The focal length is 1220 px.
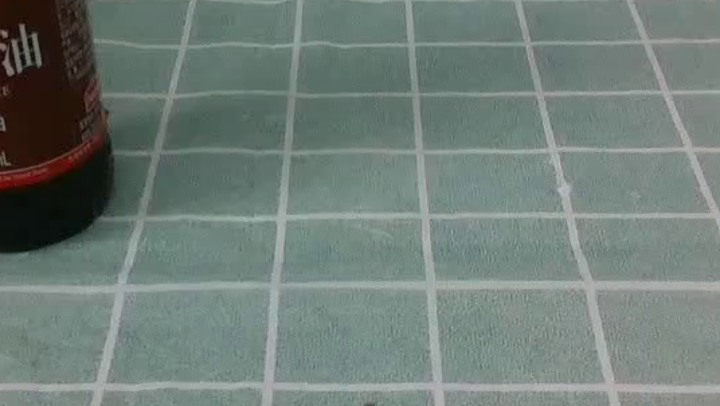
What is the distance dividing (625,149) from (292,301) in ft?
0.45

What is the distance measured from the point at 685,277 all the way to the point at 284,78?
18.1cm

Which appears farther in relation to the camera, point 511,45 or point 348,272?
point 511,45

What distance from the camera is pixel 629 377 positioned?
1.108 ft

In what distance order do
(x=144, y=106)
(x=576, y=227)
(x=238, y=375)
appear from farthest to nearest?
1. (x=144, y=106)
2. (x=576, y=227)
3. (x=238, y=375)

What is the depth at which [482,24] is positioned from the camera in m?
0.51

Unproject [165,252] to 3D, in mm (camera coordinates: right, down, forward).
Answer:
(-62, 16, 387)

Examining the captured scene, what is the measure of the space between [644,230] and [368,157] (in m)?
0.10

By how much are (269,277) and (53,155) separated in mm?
76

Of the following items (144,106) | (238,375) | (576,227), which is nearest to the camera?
(238,375)

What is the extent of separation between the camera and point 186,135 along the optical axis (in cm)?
44.5

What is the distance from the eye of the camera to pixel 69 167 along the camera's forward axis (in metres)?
0.38

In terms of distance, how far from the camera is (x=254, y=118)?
1.487 feet

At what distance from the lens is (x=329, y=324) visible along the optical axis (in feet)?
1.17

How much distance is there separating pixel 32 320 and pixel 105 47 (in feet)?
0.57

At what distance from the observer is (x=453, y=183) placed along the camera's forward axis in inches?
16.38

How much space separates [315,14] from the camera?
524mm

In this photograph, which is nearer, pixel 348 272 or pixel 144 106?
pixel 348 272

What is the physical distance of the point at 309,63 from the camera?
48.8cm

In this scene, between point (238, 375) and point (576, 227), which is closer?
point (238, 375)

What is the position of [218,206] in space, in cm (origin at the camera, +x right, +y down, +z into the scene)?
(-4.8, 0.1, 40.8)

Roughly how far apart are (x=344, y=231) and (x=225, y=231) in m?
0.04

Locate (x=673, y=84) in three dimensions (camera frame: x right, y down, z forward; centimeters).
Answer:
(11.8, -4.5, 46.5)
